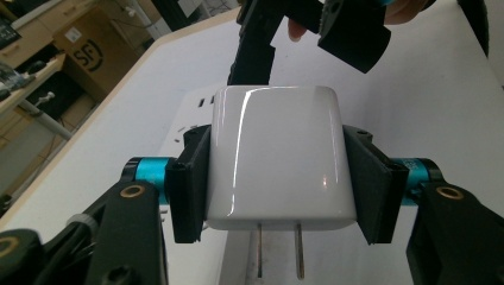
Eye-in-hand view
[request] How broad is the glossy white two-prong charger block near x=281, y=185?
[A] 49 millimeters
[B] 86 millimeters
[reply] A
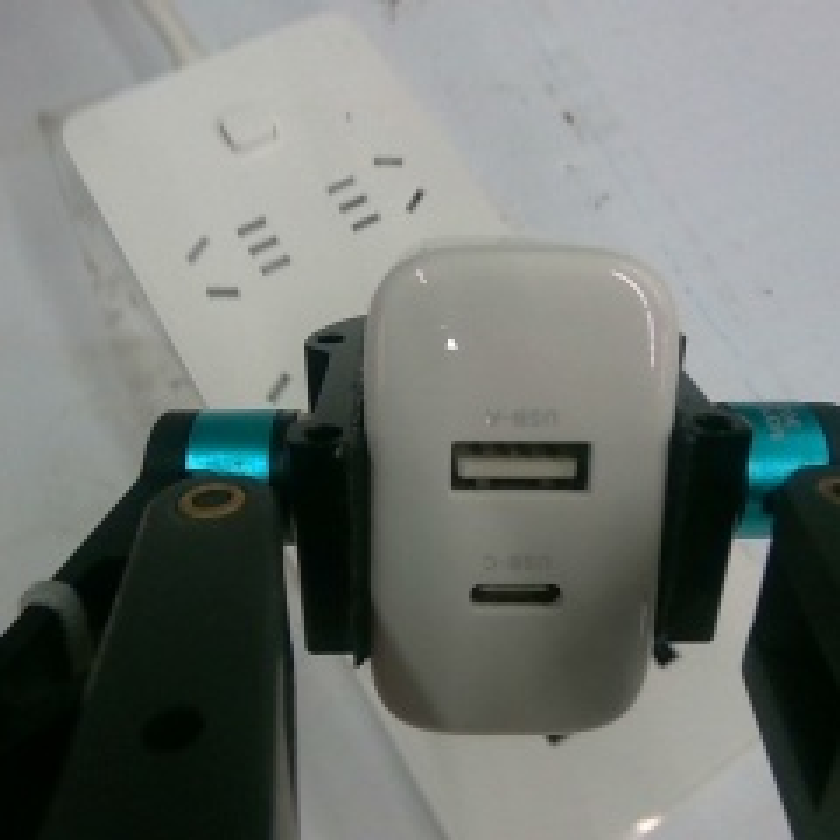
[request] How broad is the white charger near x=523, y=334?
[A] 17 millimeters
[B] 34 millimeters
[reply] B
